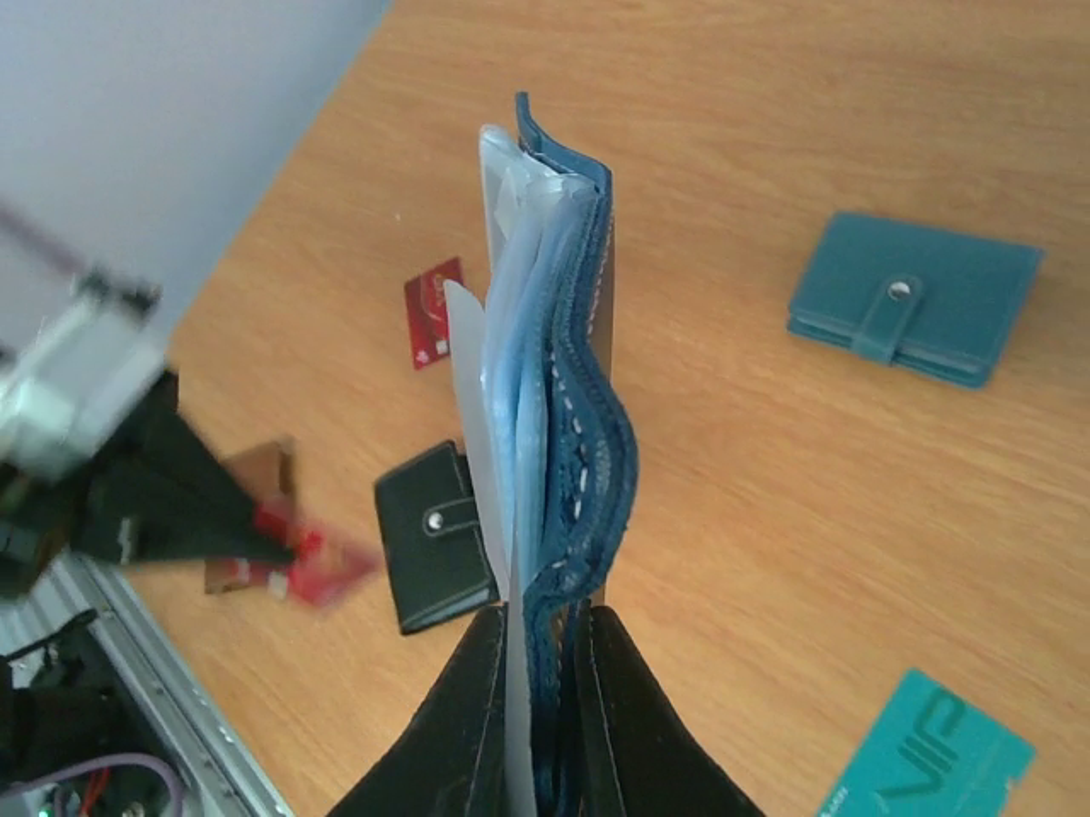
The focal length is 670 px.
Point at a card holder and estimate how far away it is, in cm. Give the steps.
Pixel: (436, 562)
Endpoints: (413, 459), (451, 618)
Span in pixels = √((451 − 413)² + (618 − 459)²) = 163 px
Actual span ≈ 10.8 cm
Depth = focal length × actual span / span in pixels = 670 × 10.8 / 163 = 44.4 cm
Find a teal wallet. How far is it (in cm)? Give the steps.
Pixel: (925, 298)
Endpoints: (892, 364), (930, 228)
Span in pixels = √((930 − 892)² + (364 − 228)²) = 141 px
Actual span ≈ 7.6 cm
Depth = focal length × actual span / span in pixels = 670 × 7.6 / 141 = 36.1 cm
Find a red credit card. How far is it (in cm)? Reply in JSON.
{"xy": [426, 302], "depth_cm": 52.8}
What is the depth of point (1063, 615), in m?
0.290
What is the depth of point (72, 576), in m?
0.606
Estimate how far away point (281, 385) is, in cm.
57.2
